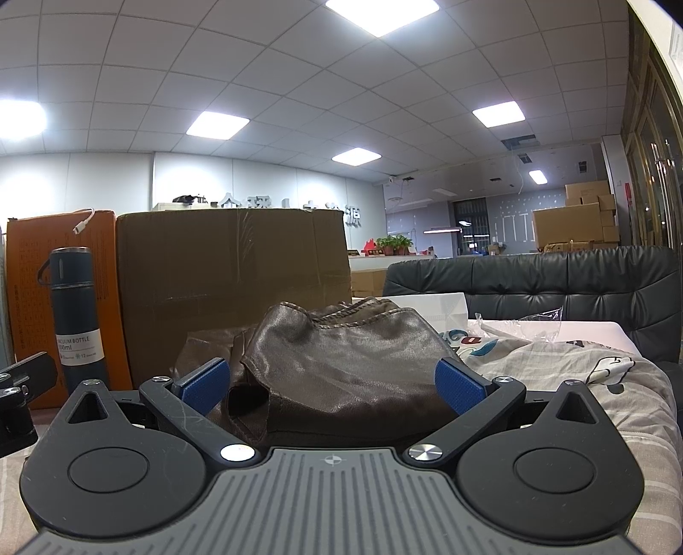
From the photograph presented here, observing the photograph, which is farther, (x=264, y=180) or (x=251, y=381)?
(x=264, y=180)

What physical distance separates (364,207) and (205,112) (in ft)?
11.35

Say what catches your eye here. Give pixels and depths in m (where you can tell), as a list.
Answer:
- clear plastic wrapper (529,325)
- black leather sofa (555,282): 1.252 m
- white box (431,305): 0.675 m
- brown cardboard box (230,290): 0.478 m

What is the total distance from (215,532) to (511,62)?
3252 millimetres

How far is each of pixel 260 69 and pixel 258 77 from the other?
0.404 ft

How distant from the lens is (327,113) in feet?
10.52

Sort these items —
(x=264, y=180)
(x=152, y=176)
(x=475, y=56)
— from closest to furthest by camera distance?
(x=475, y=56) < (x=152, y=176) < (x=264, y=180)

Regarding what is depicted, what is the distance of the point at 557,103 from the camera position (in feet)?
8.11

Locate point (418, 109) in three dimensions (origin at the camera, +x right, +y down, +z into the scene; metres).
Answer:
(0.980, -1.966, 3.101)

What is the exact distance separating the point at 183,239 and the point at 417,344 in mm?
361

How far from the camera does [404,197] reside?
18.670 ft

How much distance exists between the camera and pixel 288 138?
3.73 meters

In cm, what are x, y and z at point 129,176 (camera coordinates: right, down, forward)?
(-248.5, -132.0, 318.0)

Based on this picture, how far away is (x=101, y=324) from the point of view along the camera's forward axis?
1.194ft

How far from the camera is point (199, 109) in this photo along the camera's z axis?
2.71 meters

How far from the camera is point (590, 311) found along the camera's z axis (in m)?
1.05

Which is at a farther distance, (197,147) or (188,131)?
(197,147)

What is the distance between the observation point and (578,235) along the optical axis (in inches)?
53.57
